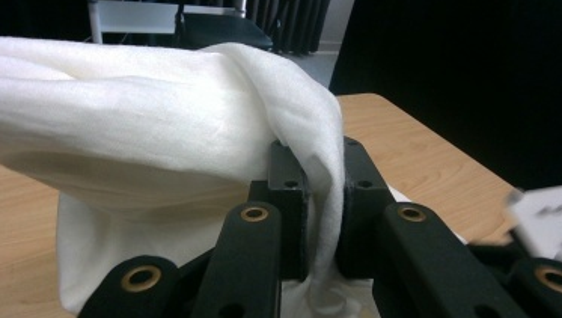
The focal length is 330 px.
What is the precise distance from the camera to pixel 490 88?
114.3cm

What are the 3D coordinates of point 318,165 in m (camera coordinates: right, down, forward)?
(0.010, 0.002, 0.088)

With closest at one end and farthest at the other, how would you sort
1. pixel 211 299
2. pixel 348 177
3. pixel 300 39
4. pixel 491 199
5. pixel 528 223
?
pixel 211 299 → pixel 348 177 → pixel 528 223 → pixel 491 199 → pixel 300 39

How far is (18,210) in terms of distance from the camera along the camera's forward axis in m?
0.306

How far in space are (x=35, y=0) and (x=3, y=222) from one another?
1917 millimetres

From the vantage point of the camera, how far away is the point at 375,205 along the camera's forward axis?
81 mm

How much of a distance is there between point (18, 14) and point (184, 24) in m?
1.034

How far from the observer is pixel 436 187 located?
0.470 metres

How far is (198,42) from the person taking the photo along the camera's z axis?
1273 mm

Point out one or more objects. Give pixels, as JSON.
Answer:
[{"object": "white cloth garment", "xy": [151, 130]}]

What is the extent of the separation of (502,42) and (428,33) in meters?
0.268

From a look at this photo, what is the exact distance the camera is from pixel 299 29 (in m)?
2.471

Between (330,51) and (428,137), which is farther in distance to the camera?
(330,51)

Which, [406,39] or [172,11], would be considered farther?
[172,11]

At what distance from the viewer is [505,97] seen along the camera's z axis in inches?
43.54

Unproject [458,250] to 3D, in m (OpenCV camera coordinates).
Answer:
(0.033, 0.017, 0.061)

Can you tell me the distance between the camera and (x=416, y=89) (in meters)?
1.361

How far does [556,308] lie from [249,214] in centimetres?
5.7
